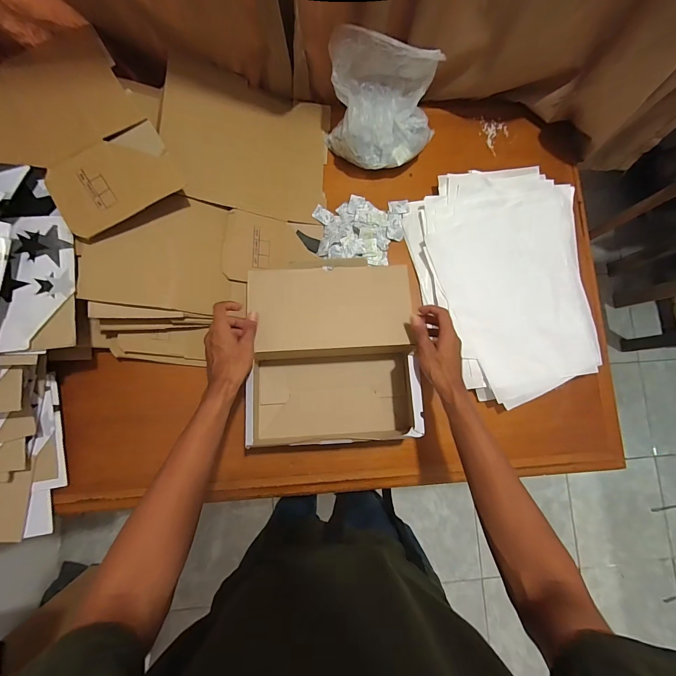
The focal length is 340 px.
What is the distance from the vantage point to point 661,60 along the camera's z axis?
0.494m

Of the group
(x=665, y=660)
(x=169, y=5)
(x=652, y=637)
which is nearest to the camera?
(x=665, y=660)

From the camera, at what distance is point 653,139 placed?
75.7 centimetres

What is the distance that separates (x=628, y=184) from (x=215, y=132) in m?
1.888

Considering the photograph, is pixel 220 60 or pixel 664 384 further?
pixel 664 384

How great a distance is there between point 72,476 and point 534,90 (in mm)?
1159

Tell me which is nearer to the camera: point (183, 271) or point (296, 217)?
point (183, 271)

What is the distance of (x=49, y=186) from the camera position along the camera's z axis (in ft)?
1.732

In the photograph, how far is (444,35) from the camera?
576 millimetres

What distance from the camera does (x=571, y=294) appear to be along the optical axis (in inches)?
26.31

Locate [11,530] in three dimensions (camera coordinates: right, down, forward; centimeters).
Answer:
(-57.2, 33.7, 58.9)

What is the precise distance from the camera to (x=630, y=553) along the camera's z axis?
1.393m

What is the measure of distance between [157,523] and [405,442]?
1.406 ft

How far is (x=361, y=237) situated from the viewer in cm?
66.0

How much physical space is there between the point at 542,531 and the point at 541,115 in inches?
31.31

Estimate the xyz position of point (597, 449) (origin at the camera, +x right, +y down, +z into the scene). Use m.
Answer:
(0.513, 0.220, 0.664)

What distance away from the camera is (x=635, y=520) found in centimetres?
142.9

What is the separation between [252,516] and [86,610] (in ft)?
3.747

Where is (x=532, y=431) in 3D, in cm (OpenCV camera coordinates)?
(38.3, 18.5, 66.2)

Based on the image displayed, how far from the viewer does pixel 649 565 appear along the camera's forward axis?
139.6 cm

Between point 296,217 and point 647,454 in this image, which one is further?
point 647,454

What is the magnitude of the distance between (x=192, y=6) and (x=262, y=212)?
30.4cm

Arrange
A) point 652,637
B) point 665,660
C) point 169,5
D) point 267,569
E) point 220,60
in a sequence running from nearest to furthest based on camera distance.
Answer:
point 665,660, point 267,569, point 169,5, point 220,60, point 652,637
